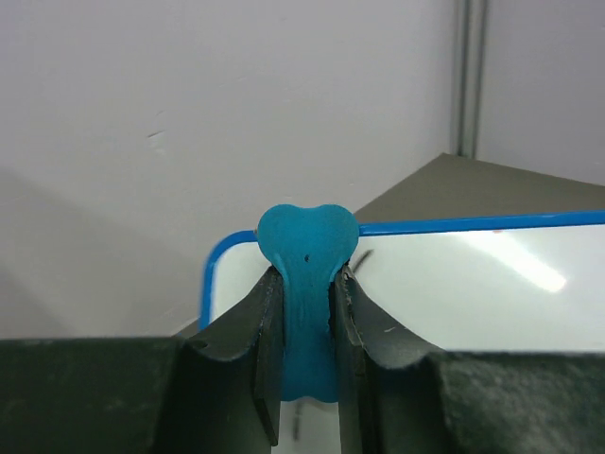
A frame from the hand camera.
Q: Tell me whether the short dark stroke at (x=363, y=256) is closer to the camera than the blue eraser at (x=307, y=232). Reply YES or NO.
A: NO
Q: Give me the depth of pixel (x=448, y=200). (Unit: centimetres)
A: 44.8 centimetres
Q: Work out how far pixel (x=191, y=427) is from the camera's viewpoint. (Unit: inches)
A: 1.6 inches
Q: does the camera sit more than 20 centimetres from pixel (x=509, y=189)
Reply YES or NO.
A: YES
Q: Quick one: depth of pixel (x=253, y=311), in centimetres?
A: 9.5 centimetres
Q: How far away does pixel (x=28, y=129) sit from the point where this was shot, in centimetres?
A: 22.7 centimetres
